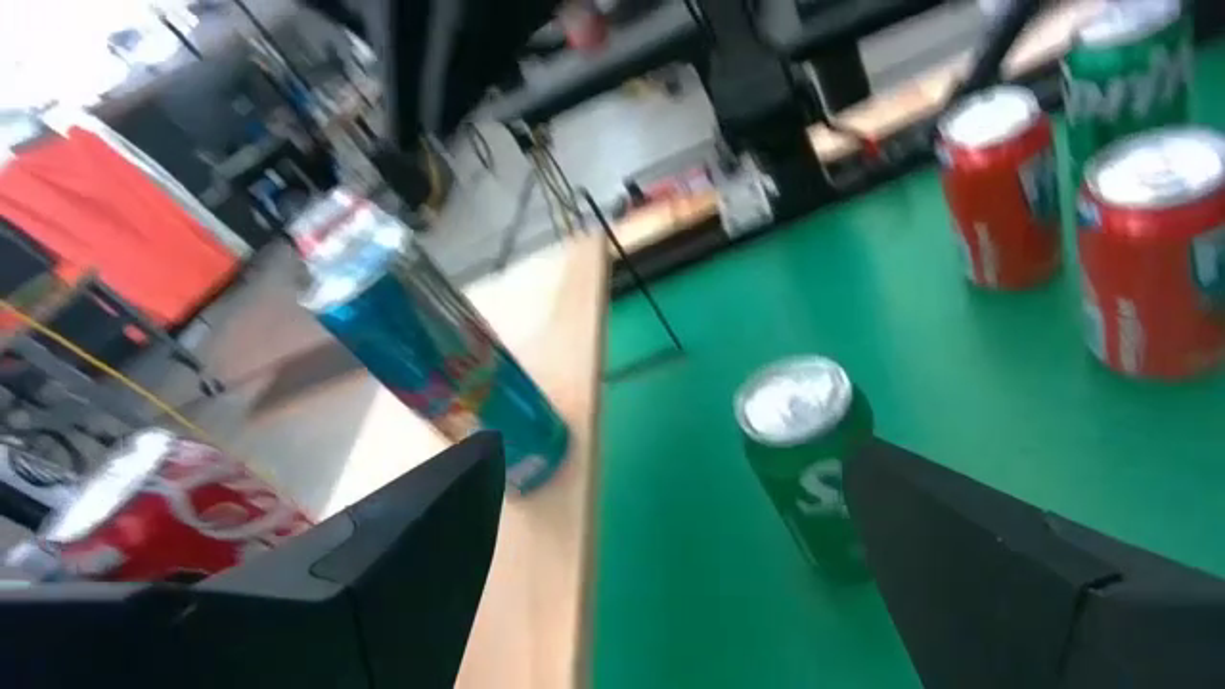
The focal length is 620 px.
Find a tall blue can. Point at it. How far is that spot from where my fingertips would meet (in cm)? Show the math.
Where the fingertips would meet: pixel (675, 458), depth ≈ 11.0 cm
Tall blue can: pixel (379, 297), depth ≈ 25.3 cm
Forward = object depth - fingertip depth = 25.3 - 11.0 = 14.3 cm
Right of the fingertips ≈ -10.7 cm
Down from the fingertips ≈ -4.1 cm
Straight-line distance = sqrt(forward^2 + right^2 + down^2) = sqrt(14.3^2 + (-10.7)^2 + (-4.1)^2) = 18.3 cm
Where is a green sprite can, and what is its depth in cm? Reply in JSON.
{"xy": [801, 408], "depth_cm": 29.3}
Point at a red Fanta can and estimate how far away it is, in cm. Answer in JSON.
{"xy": [173, 515], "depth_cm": 24.2}
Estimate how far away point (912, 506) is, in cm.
8.4
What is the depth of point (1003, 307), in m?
0.430
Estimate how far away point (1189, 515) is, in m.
0.292
